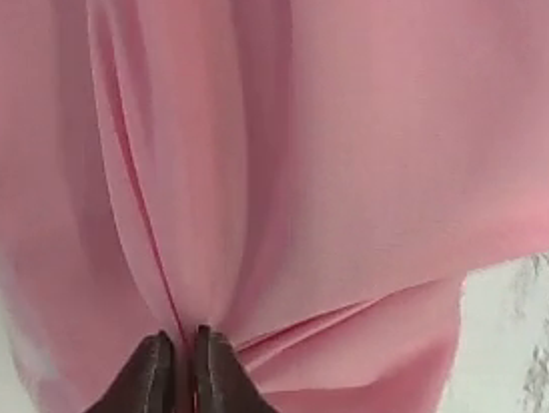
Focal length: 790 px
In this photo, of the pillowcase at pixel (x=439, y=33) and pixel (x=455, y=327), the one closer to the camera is the pillowcase at pixel (x=439, y=33).
